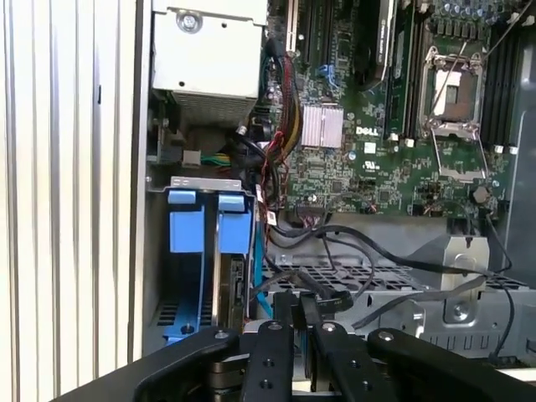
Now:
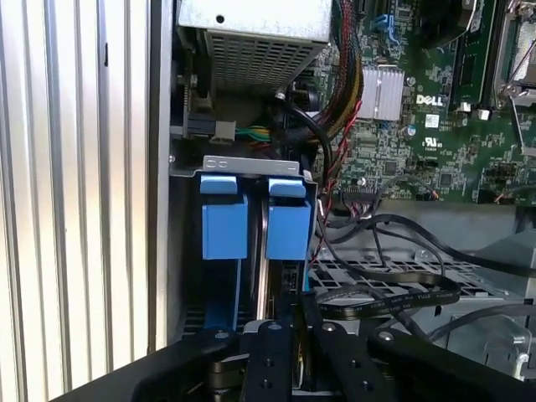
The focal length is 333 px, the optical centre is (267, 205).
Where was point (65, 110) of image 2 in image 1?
[64, 140]
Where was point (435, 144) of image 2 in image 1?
[374, 166]
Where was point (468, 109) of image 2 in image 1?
[396, 138]
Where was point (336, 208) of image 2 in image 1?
[293, 221]
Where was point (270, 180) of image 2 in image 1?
[220, 194]
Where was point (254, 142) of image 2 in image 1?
[218, 166]
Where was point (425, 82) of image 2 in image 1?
[362, 116]
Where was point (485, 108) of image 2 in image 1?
[410, 137]
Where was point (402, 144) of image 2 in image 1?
[346, 167]
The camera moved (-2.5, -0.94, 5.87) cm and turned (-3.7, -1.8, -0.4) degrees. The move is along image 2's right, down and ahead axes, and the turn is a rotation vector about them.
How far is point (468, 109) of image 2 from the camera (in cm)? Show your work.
Match in image 1: (396, 138)
Lens distortion: small
With the camera's turn undone = (396, 138) rotated by (3.7, 1.8, 0.4) degrees = (411, 115)
Shift in x = 411 − 468 = -57 px
Pixels from centre = 411 − 267 = 144 px
Depth = (focal length × move right − pixels from centre × move ahead) / shift = (333 × (-2.5) − 144 × 5.87) / (-57) = (-832.5 − 845.28) / (-57) = -1677.78 / (-57) = 29.4 cm
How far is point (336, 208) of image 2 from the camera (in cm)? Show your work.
Match in image 1: (293, 221)
Lens distortion: small
With the camera's turn undone = (293, 221) rotated by (3.7, 1.8, 0.4) degrees = (303, 200)
Shift in x = 303 − 336 = -33 px
Pixels from centre = 303 − 267 = 36 px
Depth = (focal length × move right − pixels from centre × move ahead) / shift = (333 × (-2.5) − 36 × 5.87) / (-33) = (-832.5 − 211.32) / (-33) = -1043.82 / (-33) = 31.6 cm
